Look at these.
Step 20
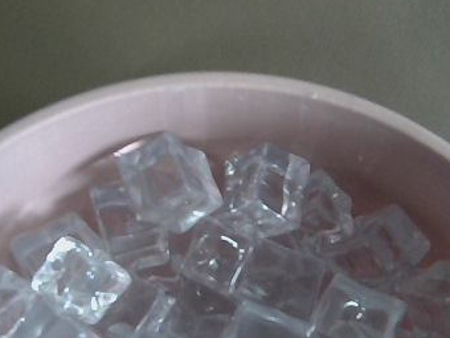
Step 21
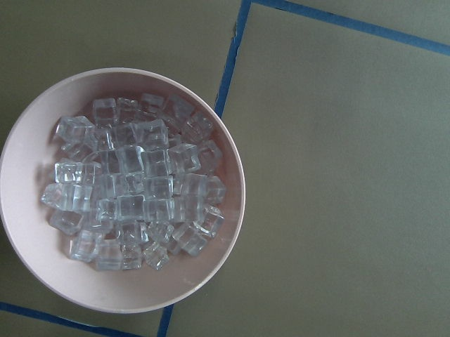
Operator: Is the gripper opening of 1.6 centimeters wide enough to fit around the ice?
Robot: no
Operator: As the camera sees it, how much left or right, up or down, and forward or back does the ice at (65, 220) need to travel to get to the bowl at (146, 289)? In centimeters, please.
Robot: right: 8 centimeters, then down: 6 centimeters, then back: 0 centimeters
